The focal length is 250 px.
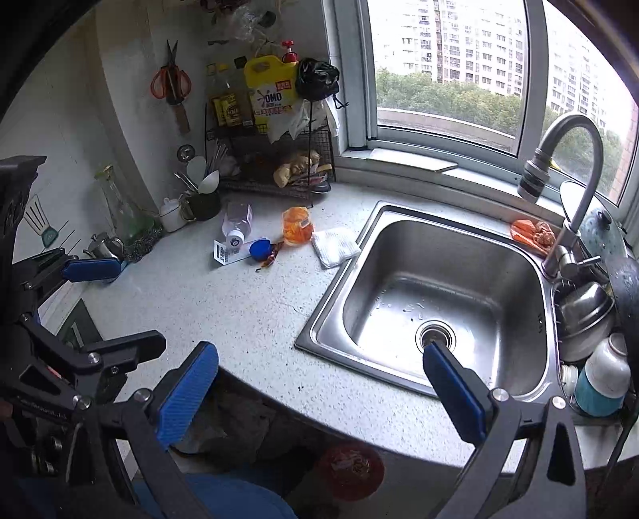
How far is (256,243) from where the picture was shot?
0.481 meters

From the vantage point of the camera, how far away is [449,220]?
0.499m

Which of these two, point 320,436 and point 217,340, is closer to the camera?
point 217,340

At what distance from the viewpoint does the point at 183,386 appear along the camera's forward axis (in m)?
0.072

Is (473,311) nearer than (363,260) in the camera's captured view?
No

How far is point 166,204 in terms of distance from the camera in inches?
22.01

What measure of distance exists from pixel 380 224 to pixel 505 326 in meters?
0.413

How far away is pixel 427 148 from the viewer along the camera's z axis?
1.805ft

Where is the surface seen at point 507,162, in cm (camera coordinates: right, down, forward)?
(50.5, -29.8, 46.6)

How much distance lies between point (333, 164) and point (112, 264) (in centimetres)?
67.4

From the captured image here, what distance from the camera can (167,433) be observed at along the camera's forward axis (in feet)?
0.180

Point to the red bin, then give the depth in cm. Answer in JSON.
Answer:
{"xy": [351, 471], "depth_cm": 71.1}

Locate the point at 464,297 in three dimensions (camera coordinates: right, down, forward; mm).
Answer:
(384, 69, 574)

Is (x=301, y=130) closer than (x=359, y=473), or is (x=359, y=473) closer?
(x=301, y=130)

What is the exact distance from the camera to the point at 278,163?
0.630m

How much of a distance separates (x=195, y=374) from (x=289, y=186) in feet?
1.851

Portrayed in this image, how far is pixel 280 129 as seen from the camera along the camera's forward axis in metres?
0.470

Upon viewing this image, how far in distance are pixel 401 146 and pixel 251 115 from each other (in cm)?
41.4
